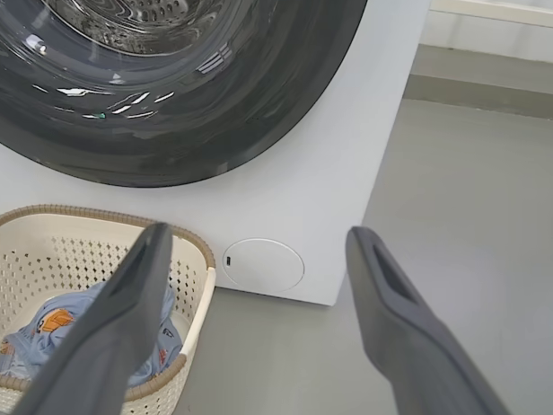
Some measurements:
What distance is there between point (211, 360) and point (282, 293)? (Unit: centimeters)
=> Roughly 12.2 centimetres in a straight line.
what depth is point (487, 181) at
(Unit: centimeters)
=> It's 91.3 centimetres away.
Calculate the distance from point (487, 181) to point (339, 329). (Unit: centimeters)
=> Approximately 50.3 centimetres.
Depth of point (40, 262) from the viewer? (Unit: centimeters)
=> It's 55.8 centimetres away.
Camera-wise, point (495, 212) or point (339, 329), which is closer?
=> Point (339, 329), I think.
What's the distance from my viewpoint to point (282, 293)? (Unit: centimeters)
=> 59.7 centimetres or so.
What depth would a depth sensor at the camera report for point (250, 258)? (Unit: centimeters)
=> Depth: 56.0 centimetres.
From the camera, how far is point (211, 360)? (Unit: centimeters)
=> Around 54.7 centimetres.
